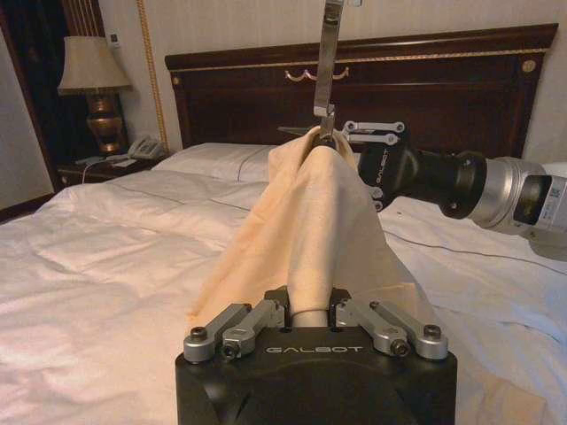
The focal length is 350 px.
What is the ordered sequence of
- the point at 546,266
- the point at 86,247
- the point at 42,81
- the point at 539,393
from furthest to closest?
the point at 42,81
the point at 86,247
the point at 546,266
the point at 539,393

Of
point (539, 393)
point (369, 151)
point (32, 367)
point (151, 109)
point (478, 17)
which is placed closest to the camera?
point (369, 151)

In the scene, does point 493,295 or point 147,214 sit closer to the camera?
point 493,295

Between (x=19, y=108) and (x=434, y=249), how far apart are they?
360.3cm

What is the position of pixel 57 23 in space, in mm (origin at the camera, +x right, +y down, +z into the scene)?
(-1869, -1584, 2842)

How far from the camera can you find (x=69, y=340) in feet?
2.257

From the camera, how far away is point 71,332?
710 mm

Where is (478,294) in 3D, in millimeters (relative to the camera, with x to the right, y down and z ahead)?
(411, 166, 735)

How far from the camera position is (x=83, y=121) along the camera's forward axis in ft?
10.240

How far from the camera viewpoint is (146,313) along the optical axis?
2.501ft

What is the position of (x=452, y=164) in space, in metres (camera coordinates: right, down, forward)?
(0.163, -0.051, 0.338)

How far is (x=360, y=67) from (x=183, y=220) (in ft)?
3.743

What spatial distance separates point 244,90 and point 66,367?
1703 millimetres

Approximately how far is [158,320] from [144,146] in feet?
5.899

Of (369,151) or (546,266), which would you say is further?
(546,266)

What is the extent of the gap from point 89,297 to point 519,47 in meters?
1.742

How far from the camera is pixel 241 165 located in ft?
5.780

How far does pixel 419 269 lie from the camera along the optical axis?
832mm

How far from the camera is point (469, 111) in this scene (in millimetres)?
1547

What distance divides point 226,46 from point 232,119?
40.8 centimetres

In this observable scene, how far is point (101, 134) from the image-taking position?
2.337m

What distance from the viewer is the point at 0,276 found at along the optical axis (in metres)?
0.945

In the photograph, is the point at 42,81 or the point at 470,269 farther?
the point at 42,81
